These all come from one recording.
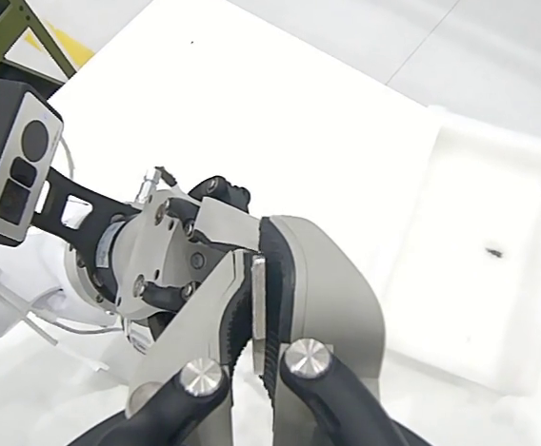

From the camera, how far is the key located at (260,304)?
around 4.5 in

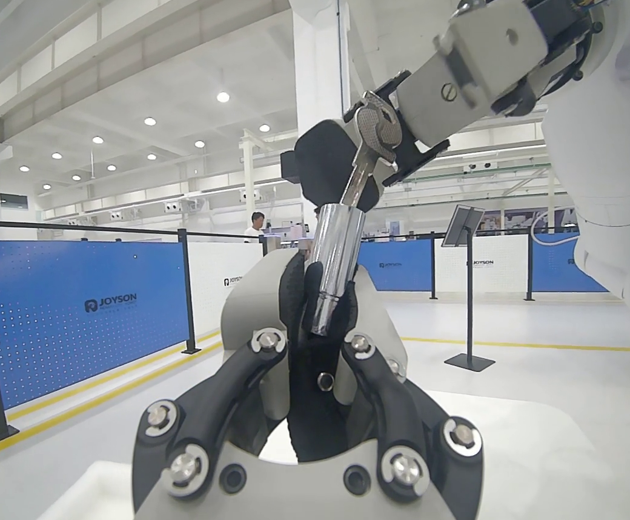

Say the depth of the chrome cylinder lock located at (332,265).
around 4.6 in

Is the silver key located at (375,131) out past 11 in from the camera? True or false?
false

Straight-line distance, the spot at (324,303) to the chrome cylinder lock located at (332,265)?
around 0.6 in

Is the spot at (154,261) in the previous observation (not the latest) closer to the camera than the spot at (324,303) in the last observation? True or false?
false

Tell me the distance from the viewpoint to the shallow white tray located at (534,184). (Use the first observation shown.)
around 18.4 in

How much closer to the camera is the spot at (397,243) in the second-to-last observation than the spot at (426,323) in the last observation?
121.4 in

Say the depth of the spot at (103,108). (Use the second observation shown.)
around 195.2 in

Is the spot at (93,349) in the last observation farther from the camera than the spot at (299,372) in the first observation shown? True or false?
true

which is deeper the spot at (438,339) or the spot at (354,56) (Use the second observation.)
the spot at (354,56)

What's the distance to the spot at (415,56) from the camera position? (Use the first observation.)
around 53.1 in

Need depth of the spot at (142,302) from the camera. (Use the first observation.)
around 9.0 in

